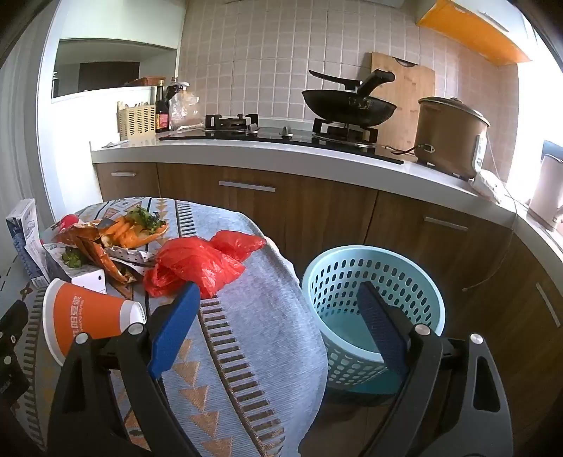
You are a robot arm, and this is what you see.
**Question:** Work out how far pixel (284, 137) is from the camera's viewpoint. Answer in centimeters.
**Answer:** 54.7 cm

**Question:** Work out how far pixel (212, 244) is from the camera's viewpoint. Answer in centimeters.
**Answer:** 25.0 cm

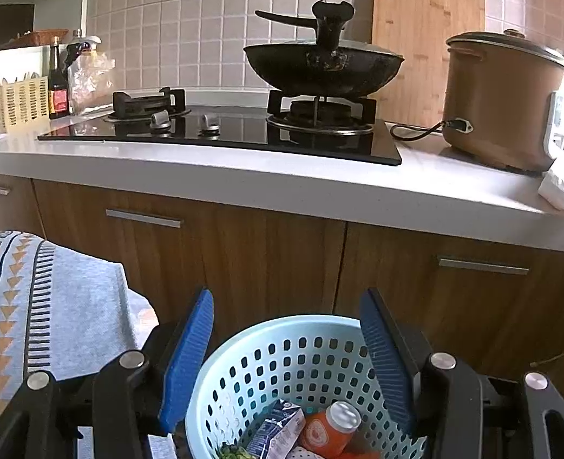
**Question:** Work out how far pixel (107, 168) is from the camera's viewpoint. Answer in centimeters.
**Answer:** 45.1 cm

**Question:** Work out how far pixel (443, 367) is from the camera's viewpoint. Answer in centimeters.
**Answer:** 7.0 cm

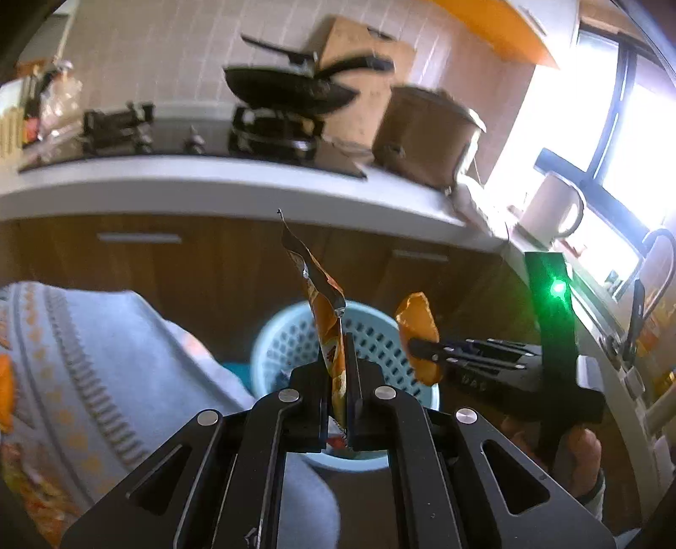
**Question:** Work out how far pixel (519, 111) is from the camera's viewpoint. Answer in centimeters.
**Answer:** 70.9 cm

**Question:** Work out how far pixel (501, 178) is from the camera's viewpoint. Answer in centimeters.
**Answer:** 92.7 cm

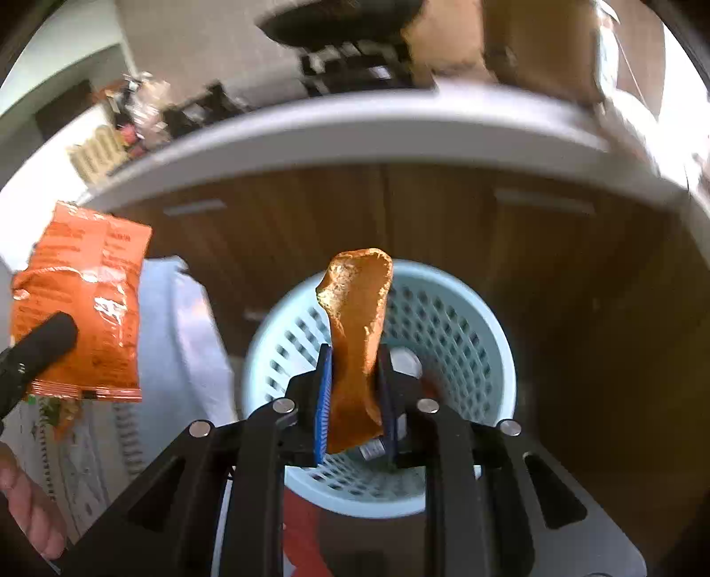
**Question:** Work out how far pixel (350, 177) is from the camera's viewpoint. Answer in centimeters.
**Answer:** 30.3 cm

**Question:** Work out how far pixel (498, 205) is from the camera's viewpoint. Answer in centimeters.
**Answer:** 28.7 cm

